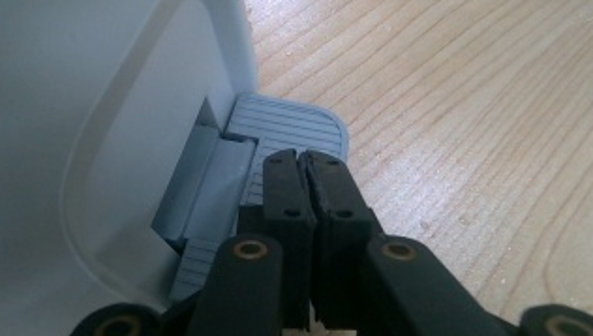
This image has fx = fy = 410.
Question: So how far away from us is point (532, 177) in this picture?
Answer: ~12.8 centimetres

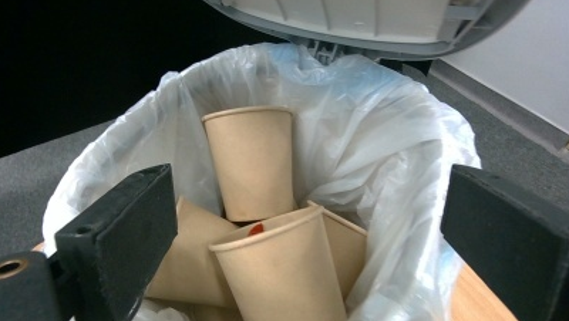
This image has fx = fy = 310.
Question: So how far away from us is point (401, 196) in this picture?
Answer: ~17.8 centimetres

